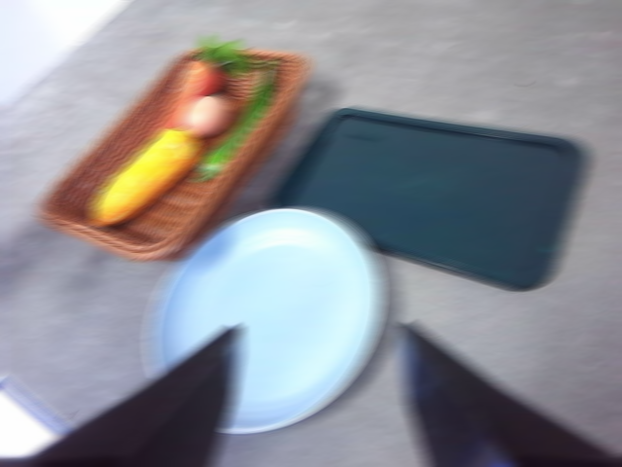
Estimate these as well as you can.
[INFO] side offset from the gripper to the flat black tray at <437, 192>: Right: 11.0cm
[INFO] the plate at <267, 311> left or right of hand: Left
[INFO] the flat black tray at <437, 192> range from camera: 40.6cm
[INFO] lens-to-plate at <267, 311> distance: 38.6cm
